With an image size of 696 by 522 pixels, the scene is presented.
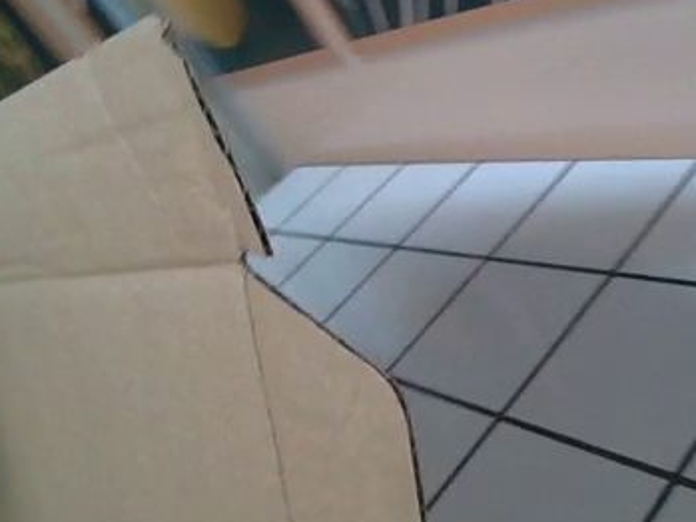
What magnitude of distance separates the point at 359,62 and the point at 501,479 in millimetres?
409

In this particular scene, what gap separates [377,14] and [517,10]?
0.14 meters

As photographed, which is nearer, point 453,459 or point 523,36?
point 453,459

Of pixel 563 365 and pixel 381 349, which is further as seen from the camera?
pixel 381 349

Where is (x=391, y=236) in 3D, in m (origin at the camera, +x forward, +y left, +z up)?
(0.590, -0.034, 0.018)

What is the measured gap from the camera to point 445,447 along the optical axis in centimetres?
37.2

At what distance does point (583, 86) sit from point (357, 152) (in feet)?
1.00

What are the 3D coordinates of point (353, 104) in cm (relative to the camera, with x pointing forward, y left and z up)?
(70.1, -0.7, 13.7)

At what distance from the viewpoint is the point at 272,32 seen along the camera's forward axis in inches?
28.34

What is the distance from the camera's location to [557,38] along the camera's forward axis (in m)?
0.47

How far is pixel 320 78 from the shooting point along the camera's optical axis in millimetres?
714

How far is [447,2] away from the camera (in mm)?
524

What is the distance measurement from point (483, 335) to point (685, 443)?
0.15 metres

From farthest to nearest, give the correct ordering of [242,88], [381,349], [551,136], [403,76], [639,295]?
[242,88] → [403,76] → [551,136] → [381,349] → [639,295]

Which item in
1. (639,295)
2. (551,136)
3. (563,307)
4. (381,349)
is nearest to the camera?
(639,295)

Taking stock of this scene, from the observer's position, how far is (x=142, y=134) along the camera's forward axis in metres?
0.16

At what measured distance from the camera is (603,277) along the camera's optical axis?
15.76 inches

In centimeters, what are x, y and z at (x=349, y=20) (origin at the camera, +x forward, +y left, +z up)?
(62.1, -0.3, 18.6)

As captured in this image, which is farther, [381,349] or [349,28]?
[349,28]

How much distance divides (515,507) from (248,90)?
60.9cm

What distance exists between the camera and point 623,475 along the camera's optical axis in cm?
29.7

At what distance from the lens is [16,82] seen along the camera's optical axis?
79.7 cm

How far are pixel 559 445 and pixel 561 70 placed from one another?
25.9cm
